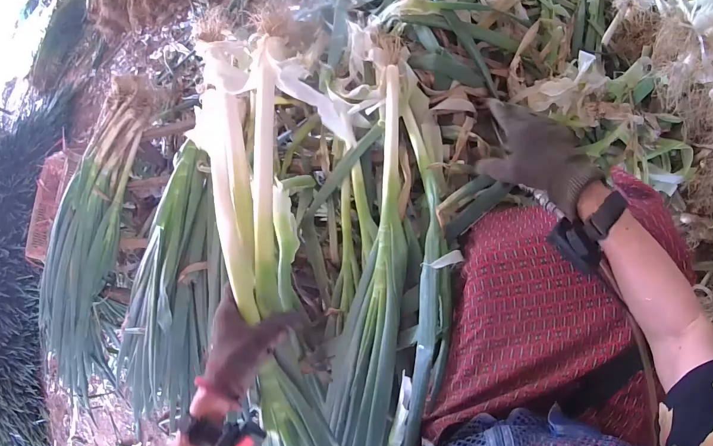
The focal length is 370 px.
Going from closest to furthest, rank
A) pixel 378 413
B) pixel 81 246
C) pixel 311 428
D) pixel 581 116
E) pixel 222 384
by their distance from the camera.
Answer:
1. pixel 222 384
2. pixel 311 428
3. pixel 378 413
4. pixel 581 116
5. pixel 81 246

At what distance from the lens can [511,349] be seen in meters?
0.407

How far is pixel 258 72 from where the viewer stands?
0.394m

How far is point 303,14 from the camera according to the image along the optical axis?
1001 mm

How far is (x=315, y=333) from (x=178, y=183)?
0.404 metres

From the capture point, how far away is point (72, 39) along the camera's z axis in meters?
2.206

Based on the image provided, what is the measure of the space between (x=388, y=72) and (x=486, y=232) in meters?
0.345

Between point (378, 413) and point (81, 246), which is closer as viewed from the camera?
point (378, 413)

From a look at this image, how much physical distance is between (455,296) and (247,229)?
0.972 feet

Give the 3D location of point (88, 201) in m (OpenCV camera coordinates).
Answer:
(-0.787, -0.058, 0.872)

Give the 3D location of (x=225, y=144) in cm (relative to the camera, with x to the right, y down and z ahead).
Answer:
(-15.8, -9.5, 41.9)

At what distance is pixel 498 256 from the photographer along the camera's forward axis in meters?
0.450

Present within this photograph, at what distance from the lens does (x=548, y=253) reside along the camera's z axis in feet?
1.369

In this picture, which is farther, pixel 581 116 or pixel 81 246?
pixel 81 246

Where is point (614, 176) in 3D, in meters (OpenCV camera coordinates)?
(0.386, -0.063, 0.442)

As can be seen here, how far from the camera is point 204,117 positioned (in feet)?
1.477

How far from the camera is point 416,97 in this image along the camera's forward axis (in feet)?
2.159

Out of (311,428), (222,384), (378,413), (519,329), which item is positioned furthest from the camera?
(378,413)

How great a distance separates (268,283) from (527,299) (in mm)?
311

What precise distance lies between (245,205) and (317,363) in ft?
1.109

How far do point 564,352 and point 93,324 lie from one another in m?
1.163

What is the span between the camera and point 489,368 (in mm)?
414

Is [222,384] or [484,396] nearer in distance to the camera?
[222,384]
